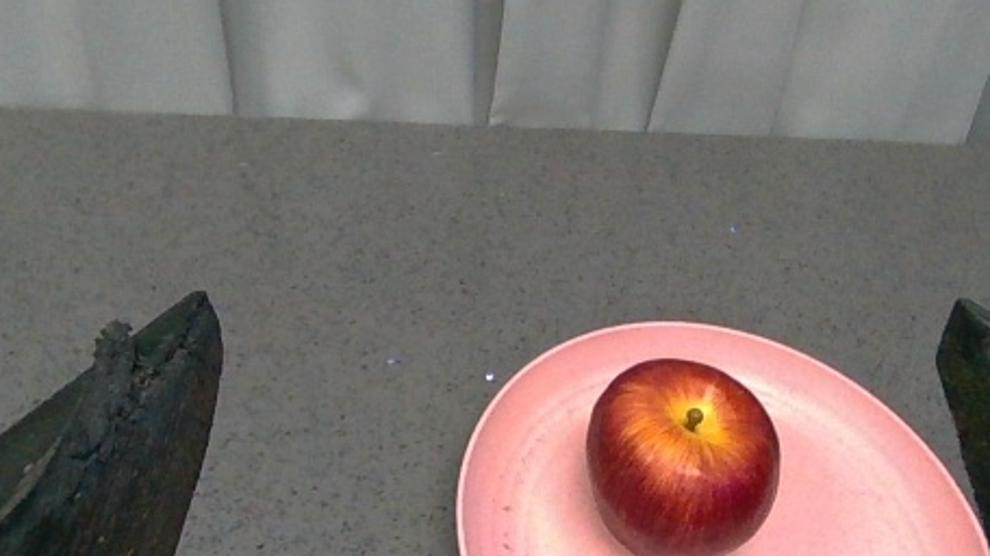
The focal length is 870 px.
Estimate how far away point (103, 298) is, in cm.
50.1
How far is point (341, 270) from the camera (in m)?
0.532
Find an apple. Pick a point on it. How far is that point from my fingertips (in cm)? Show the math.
Where the fingertips would meet: at (581, 324), depth: about 10.2 cm
Apple: at (680, 437), depth: about 34.5 cm
Forward = object depth - fingertip depth = 34.5 - 10.2 = 24.3 cm
Right of the fingertips: about 6.4 cm
Down from the fingertips: about 9.0 cm
Straight-line distance = sqrt(forward^2 + right^2 + down^2) = sqrt(24.3^2 + 6.4^2 + 9.0^2) = 26.7 cm
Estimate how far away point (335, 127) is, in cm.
67.0
